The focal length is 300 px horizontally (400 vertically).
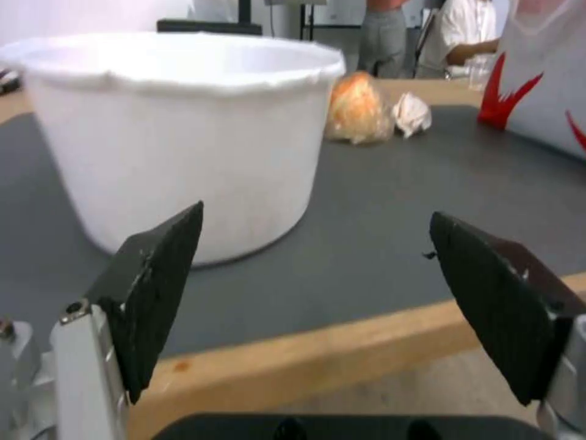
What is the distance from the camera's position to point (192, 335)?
0.156 metres

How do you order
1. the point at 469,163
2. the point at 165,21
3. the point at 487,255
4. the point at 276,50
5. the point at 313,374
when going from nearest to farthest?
the point at 487,255
the point at 313,374
the point at 276,50
the point at 469,163
the point at 165,21

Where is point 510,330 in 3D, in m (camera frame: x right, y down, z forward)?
(0.064, 0.024, 0.086)

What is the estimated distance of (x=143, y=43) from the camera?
0.290 m

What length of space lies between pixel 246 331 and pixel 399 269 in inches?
4.25

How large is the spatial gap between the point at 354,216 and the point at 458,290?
0.145 meters

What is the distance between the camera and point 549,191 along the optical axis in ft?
0.995

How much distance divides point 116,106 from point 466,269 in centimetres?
15.6

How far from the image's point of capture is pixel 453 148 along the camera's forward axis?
393 mm

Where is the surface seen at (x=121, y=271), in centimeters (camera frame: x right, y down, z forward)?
(-4.9, 1.1, 8.5)

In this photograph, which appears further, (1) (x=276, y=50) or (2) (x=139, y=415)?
(1) (x=276, y=50)

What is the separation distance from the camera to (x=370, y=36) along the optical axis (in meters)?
2.089

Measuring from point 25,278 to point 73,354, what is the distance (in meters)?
0.160

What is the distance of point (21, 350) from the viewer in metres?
0.071

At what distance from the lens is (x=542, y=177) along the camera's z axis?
33.0 centimetres

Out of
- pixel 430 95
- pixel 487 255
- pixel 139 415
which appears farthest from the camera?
pixel 430 95

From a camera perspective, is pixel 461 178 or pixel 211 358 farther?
pixel 461 178

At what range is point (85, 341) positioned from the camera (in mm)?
67

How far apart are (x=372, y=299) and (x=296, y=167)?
0.259ft

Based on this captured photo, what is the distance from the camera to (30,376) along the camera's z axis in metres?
0.073

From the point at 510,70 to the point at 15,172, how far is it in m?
0.611

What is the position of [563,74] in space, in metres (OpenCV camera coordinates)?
(0.328, -0.131, 0.358)
